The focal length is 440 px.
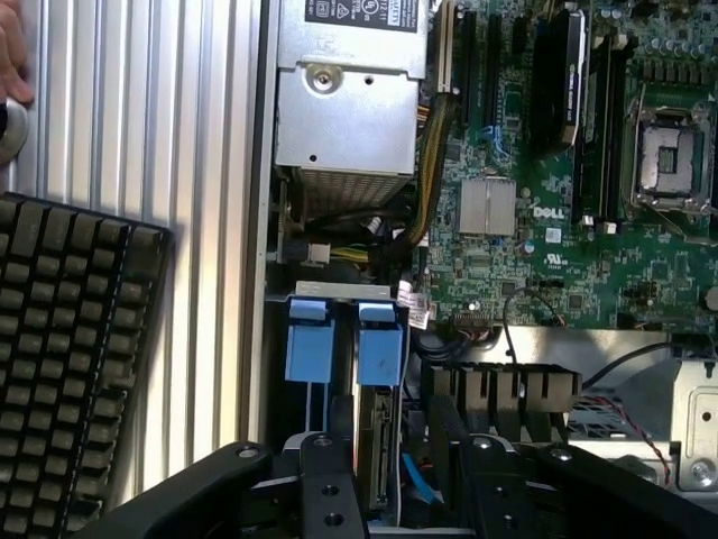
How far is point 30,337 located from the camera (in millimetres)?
318

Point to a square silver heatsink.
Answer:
[488, 207]

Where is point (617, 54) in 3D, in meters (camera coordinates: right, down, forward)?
(0.207, -0.176, 0.348)

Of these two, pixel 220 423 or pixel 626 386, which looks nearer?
pixel 626 386

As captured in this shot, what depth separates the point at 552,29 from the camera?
1.011 ft

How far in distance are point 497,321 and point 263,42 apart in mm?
266

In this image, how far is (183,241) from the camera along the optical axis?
1.175 ft

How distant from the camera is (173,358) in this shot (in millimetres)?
359

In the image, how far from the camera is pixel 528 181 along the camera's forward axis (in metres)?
0.358

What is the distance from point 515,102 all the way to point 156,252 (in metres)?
0.306

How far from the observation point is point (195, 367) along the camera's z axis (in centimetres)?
36.1

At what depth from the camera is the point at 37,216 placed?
316mm

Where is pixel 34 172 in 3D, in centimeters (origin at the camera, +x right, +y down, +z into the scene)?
(-25.7, -8.1, 34.6)

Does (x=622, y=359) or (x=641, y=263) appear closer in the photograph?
(x=622, y=359)

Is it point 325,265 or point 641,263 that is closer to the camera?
point 325,265

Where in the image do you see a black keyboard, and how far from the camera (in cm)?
(66, 370), 32.4 cm

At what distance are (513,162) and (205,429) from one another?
0.334m

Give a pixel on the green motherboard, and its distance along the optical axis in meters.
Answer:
(528, 271), 0.359 meters

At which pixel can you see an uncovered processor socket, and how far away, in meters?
(671, 157), 0.368 meters

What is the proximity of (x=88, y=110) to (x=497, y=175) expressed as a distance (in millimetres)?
333

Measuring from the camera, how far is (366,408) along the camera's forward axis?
0.216 meters

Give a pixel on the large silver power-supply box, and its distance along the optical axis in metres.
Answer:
(347, 100), 0.198 metres
